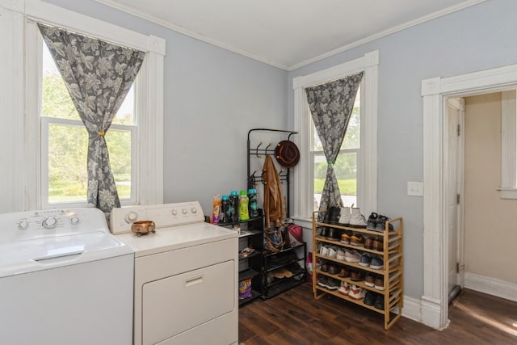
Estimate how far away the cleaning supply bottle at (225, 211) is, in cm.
256.4
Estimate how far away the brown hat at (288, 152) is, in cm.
317.2
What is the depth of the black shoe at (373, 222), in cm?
233.2
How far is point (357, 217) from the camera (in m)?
2.49
